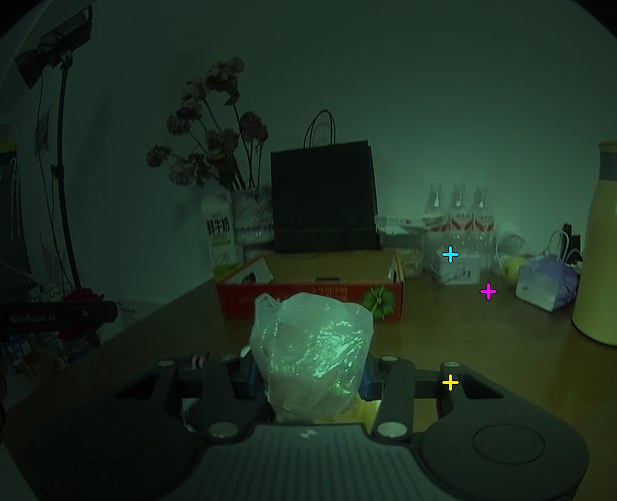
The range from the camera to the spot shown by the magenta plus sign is 51.9 cm.
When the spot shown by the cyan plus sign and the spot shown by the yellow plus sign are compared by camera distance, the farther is the spot shown by the cyan plus sign.
